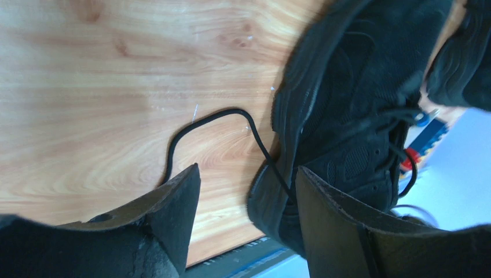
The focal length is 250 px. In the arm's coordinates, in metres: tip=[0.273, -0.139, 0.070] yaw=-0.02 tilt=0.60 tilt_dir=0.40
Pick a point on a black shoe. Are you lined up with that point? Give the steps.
Black shoe: pixel (459, 75)
Going straight down, the gripper lands at: (205, 122)
Error right in the image ~ 0.343 m
Error up in the image ~ -0.021 m, after correcting for the viewing angle (in raw pixels, the point is above the landing spot)
Image right, in the arm's axes = (cos(yaw), sin(yaw)) = (cos(-0.02), sin(-0.02)) = (1.000, -0.020)
Image up, in the arm's axes = (-sin(yaw), cos(yaw)) = (0.020, 1.000)
Move = error right * image right + error up * image up = 0.343 * (1.000, -0.020) + (-0.021) * (0.020, 1.000) = (0.343, -0.028) m
New position = tip + move = (0.273, -0.139) + (0.343, -0.028) = (0.616, -0.167) m
Distance to move = sqrt(0.343**2 + (-0.028)**2) = 0.344 m
Lined up (within 0.02 m)? 0.344 >= 0.02, so no
